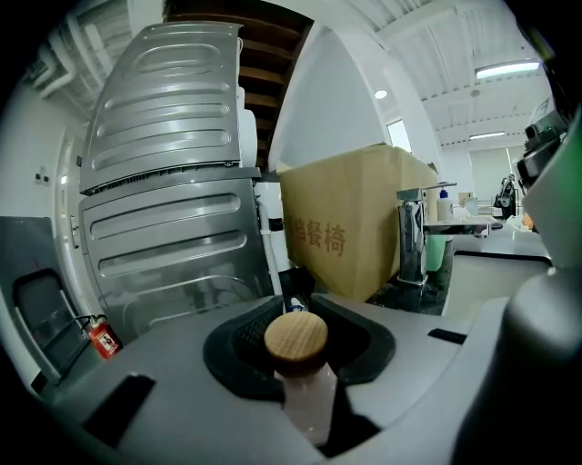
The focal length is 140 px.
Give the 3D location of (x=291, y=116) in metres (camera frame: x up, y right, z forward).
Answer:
(1.332, -0.007, 1.323)

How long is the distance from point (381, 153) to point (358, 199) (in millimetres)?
114

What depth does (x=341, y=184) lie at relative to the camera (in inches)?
13.10

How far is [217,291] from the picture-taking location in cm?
29.7

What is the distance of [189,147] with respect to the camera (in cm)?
25.3

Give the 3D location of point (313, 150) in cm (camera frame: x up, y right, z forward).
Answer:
(76.5, 20.0, 118.0)

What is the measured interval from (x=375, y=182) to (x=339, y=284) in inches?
12.22

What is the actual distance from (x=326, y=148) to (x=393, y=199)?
1016 millimetres

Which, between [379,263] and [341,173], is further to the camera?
[341,173]

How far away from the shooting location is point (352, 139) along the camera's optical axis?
0.820 meters

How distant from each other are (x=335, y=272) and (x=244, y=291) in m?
0.274

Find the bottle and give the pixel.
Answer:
(296, 339)

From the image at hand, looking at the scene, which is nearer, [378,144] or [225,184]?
[378,144]

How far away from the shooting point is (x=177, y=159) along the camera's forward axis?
24.4 cm

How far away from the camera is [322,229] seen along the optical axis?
0.427m

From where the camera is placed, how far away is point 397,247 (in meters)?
0.259

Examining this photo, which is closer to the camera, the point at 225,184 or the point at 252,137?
the point at 225,184

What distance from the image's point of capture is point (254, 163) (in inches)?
16.69
